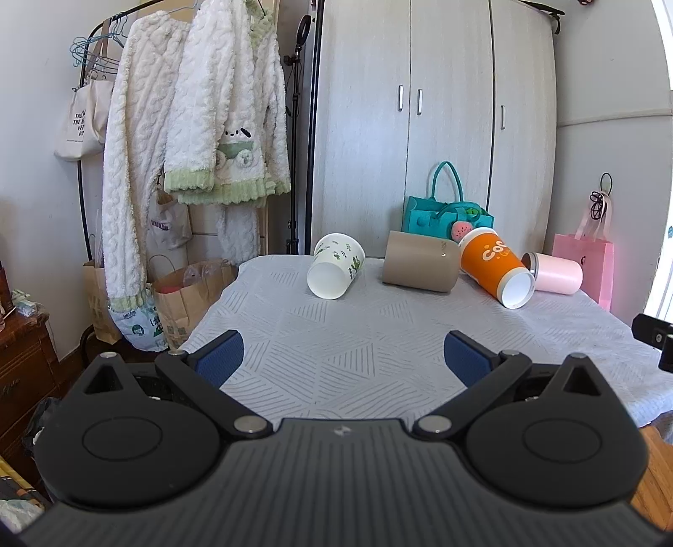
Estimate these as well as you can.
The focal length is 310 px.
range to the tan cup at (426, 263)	16.3 in.
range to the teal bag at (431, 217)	37.5 in.
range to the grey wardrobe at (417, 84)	39.7 in.
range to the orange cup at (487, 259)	16.9 in.
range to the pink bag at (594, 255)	31.9 in.
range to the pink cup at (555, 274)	17.1 in.
